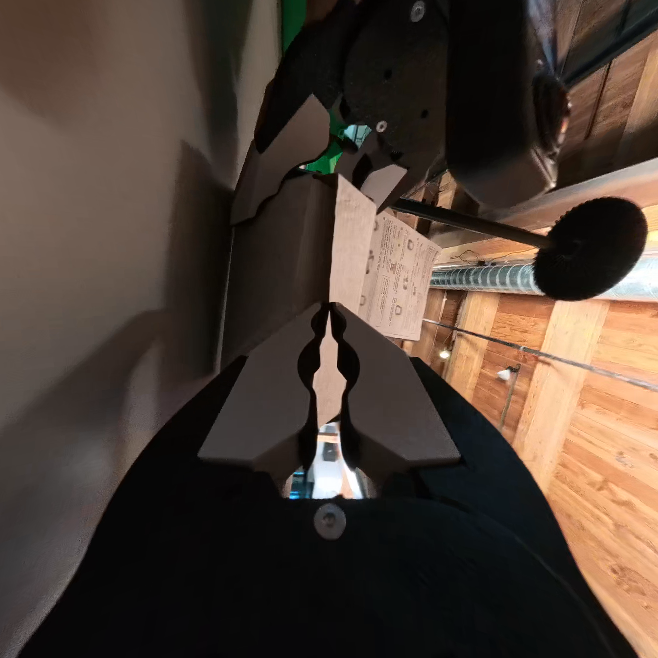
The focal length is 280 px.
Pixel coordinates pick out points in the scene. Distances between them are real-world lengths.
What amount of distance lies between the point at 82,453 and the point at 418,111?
0.656 feet

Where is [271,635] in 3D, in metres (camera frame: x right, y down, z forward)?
(-0.008, 0.042, 0.038)

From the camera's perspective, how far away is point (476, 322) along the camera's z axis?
357.3cm

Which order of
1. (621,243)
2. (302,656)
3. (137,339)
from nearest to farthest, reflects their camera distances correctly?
(302,656) → (137,339) → (621,243)

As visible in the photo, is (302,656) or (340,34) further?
(340,34)

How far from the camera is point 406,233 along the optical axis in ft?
2.360

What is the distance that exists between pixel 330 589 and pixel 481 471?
40 mm

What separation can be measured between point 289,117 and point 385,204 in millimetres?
90

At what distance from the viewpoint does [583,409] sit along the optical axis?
238.8 centimetres

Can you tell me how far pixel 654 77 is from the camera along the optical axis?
215.2 centimetres

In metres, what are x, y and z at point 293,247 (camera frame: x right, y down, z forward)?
(-0.021, -0.048, 0.163)

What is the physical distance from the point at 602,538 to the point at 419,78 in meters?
3.395

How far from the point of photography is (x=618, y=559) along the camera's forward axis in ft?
6.715

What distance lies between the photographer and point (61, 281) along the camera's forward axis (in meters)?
0.061

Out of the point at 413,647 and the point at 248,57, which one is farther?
the point at 248,57

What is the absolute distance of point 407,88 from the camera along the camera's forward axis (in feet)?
0.440

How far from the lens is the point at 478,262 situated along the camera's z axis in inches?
128.69

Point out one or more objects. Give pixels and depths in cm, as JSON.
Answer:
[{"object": "round black fuzzy microphone", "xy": [589, 249], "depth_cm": 106.3}, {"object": "ribbed silver duct", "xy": [484, 277], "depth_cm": 273.4}]
